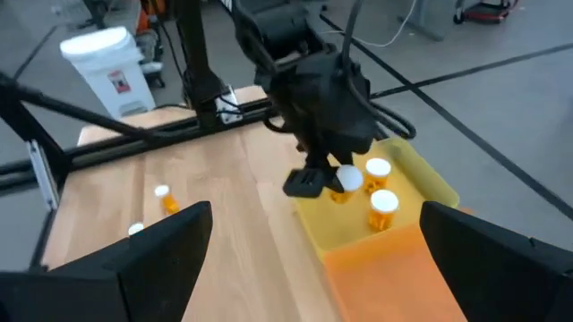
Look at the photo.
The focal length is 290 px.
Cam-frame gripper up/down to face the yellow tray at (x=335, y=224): Down
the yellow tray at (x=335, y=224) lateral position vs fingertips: Right 7.6 cm
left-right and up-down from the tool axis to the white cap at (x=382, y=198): Right 14.7 cm, down 16.8 cm
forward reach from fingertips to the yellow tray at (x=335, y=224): 36.2 cm
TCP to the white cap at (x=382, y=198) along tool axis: 33.4 cm
